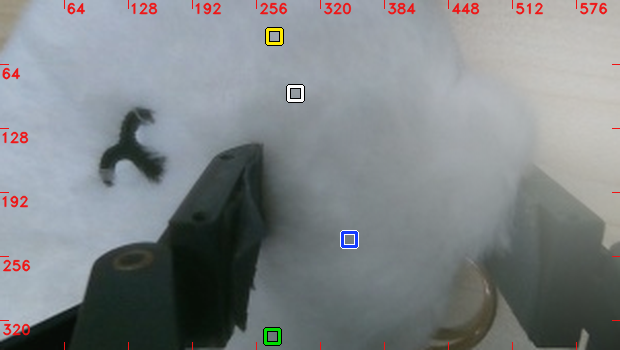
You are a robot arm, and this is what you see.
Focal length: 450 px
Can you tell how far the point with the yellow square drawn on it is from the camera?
104 millimeters
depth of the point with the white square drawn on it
103 millimeters
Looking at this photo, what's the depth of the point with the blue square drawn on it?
101 millimeters
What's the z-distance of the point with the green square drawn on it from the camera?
106 millimeters
